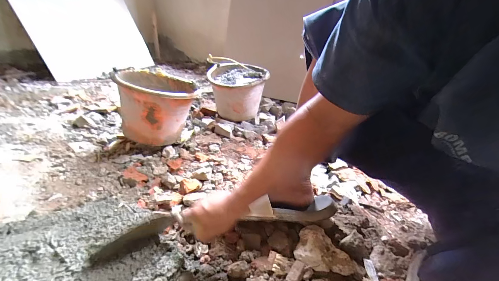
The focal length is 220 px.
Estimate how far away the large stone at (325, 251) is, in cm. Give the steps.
Edges: (302, 228), (349, 275)
Actual size: about 13.8 cm
Apparent size = sqrt((349 - 302)^2 + (275 - 228)^2) = 66 px
Depth = focal length * actual size / apparent size = 220 * 13.8 / 66 = 46.0 cm
